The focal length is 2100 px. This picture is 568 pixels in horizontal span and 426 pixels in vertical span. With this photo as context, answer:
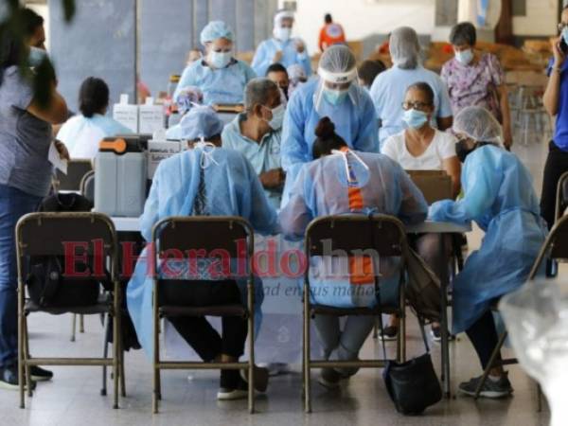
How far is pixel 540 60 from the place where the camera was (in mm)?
37938

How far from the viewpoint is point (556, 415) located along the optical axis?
3.06m

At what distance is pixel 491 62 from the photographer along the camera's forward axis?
44.2ft

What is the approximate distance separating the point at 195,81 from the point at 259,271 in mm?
6091

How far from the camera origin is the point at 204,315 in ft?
24.6

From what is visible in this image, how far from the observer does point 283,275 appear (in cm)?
822

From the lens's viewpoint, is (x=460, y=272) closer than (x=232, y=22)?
Yes

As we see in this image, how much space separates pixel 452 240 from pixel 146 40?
45.7ft

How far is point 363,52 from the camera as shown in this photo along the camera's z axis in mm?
46534

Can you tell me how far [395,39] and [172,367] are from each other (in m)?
4.79

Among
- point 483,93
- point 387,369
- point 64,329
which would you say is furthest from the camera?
point 483,93

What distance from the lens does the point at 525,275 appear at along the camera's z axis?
25.1 ft

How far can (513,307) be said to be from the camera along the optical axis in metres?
2.99

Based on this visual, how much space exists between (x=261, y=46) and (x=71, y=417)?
14.2 m

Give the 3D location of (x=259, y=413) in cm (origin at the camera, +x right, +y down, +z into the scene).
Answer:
(-9, 73, 761)

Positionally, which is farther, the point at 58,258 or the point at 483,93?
the point at 483,93

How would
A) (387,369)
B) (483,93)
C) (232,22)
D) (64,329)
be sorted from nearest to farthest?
(387,369) < (64,329) < (483,93) < (232,22)

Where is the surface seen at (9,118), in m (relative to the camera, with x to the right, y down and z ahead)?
(-1.02, -0.35, 7.81)

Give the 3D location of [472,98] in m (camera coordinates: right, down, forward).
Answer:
(1.21, -0.73, 13.41)

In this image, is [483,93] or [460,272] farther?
[483,93]

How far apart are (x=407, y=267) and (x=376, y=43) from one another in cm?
4058

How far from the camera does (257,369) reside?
8.09 meters

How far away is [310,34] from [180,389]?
139 ft
